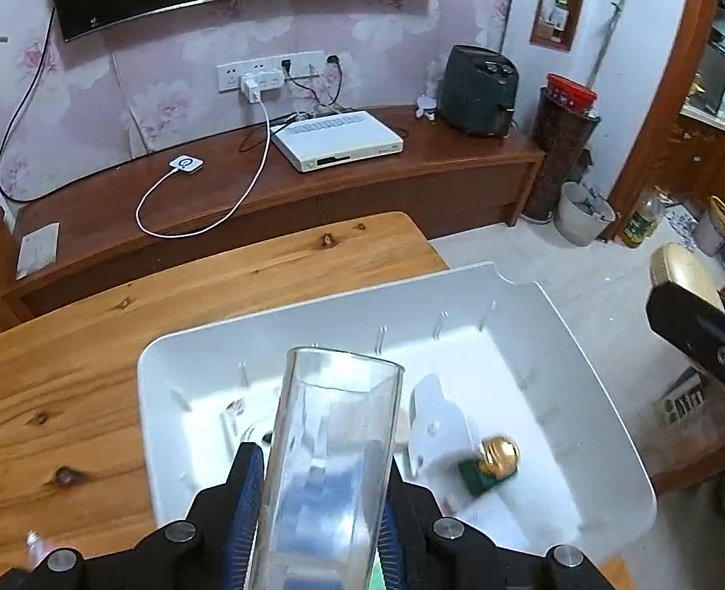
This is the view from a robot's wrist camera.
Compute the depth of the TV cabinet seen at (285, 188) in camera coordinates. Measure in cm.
96.3 cm
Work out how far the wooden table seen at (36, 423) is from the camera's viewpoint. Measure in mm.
263 mm
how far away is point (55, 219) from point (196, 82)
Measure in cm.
55.6 cm
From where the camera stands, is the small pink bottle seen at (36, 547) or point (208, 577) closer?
point (208, 577)
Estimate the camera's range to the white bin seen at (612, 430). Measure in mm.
247 mm
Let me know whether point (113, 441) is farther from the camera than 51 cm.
no
